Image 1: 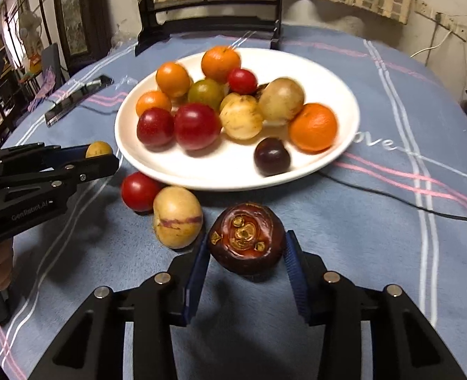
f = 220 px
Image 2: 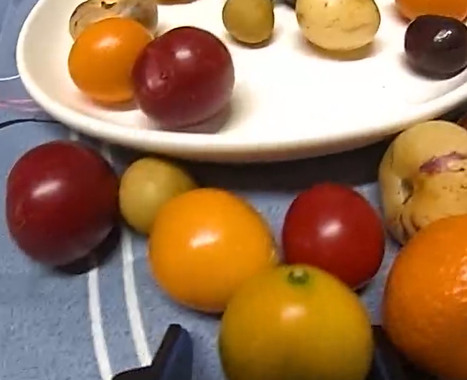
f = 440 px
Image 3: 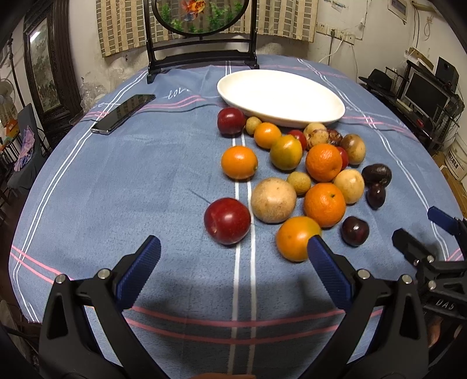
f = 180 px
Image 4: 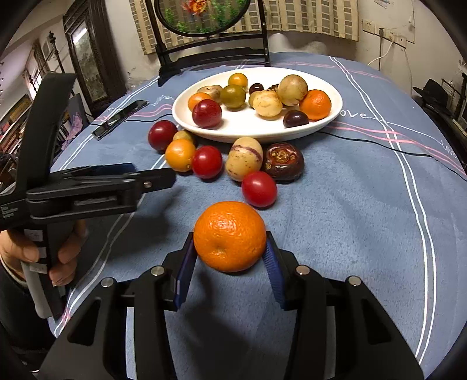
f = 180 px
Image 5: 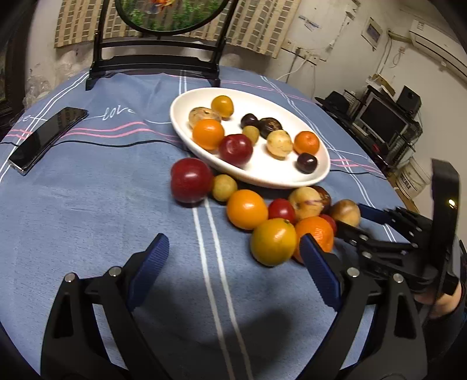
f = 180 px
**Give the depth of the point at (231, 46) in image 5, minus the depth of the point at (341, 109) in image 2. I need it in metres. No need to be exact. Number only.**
0.69

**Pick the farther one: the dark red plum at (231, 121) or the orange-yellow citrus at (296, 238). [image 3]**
dark red plum

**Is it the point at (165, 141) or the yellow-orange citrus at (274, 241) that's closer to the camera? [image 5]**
yellow-orange citrus at (274, 241)

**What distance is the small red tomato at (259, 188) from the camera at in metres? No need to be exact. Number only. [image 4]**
0.14

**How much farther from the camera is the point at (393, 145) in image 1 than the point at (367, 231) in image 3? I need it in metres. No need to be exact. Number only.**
0.05

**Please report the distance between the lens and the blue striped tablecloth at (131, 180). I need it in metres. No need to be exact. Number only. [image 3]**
0.20

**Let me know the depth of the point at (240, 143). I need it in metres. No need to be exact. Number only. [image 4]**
0.15

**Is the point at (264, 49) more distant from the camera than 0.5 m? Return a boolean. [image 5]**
true

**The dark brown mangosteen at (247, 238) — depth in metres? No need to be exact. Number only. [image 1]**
0.11

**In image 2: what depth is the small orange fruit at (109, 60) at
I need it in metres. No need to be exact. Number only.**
0.17

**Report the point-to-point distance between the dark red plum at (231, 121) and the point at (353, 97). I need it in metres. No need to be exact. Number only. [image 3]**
0.41

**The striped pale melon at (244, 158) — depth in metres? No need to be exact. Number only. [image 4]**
0.15

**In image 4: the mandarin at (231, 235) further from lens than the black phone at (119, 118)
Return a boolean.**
false

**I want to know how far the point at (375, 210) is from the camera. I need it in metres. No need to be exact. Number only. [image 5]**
0.18

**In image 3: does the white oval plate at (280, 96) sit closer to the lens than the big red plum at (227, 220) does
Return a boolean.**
false

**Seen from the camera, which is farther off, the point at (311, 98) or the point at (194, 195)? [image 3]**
point at (311, 98)

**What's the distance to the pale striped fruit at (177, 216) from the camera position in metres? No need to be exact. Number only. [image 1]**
0.12

